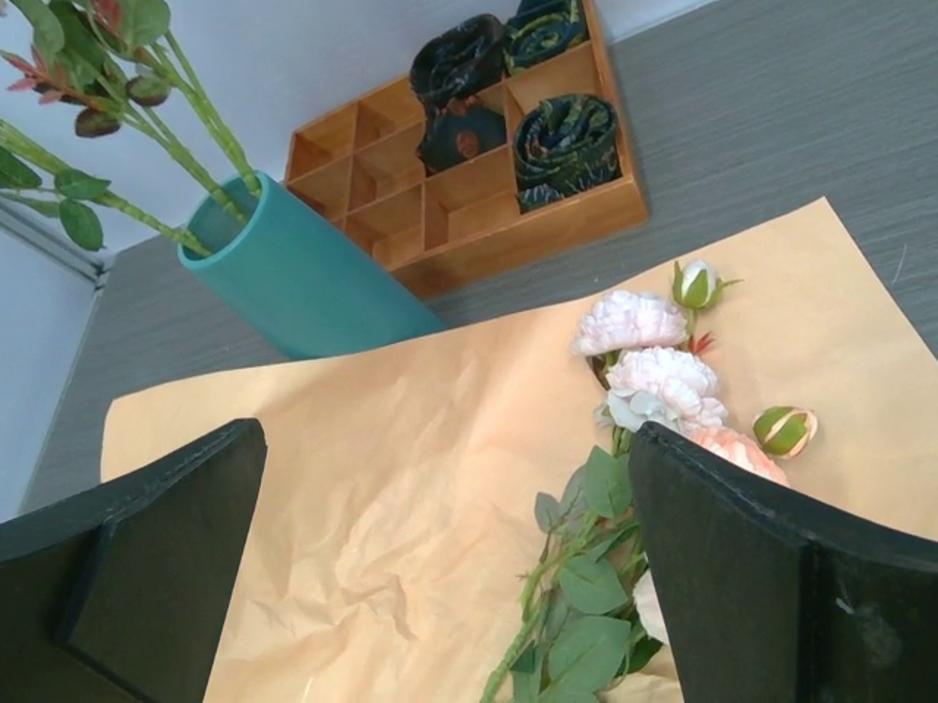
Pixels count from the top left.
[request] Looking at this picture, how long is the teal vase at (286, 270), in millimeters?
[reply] 137 mm.
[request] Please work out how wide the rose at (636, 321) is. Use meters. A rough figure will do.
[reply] 0.04 m.
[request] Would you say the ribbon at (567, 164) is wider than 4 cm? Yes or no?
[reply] Yes.
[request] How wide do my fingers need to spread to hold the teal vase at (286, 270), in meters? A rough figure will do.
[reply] 0.08 m.
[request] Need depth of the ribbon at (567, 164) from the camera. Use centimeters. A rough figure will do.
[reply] 46 cm.
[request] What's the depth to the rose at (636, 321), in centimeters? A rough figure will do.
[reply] 39 cm.
